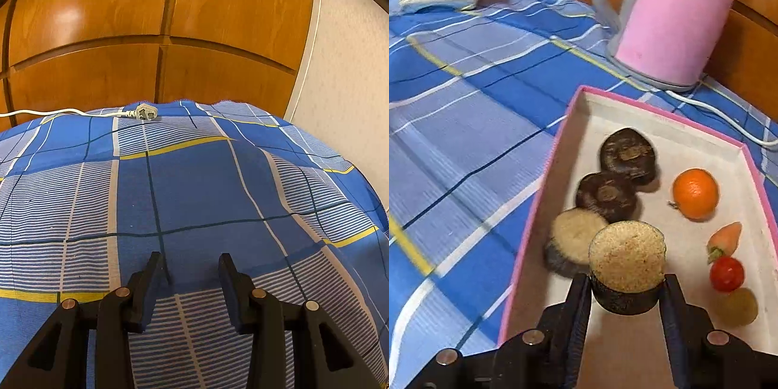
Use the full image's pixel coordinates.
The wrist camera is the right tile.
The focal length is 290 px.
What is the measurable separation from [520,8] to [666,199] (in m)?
0.48

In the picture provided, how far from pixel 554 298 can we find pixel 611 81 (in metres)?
0.27

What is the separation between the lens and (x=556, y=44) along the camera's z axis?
36.8cm

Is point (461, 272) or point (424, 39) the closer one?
point (461, 272)

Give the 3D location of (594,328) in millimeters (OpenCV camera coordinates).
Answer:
(4, 74, 148)

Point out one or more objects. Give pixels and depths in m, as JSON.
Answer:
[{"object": "pink kettle", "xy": [668, 4], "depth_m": 0.276}, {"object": "blue checked tablecloth", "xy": [390, 141], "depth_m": 0.198}, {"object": "pink-rimmed tray", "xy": [751, 238], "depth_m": 0.217}, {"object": "red cherry tomato", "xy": [726, 274], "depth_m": 0.168}, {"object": "small strawberry-like fruit", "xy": [726, 238], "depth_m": 0.190}, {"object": "yellowish fruit", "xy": [736, 306], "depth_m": 0.153}]

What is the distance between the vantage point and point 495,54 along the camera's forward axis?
32.8cm

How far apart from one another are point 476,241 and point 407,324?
0.07 meters

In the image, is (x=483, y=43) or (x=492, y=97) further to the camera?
(x=483, y=43)

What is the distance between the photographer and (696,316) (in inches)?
3.14

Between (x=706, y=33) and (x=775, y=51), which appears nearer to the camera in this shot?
(x=706, y=33)

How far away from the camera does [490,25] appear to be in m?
0.39

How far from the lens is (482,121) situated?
9.50 inches

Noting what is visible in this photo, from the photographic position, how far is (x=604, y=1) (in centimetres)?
30.1

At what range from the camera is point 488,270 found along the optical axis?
0.514 ft

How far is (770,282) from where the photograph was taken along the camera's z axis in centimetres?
18.1

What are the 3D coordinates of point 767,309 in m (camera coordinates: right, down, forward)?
(0.137, 0.088, 0.173)

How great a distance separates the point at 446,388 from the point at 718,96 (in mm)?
475
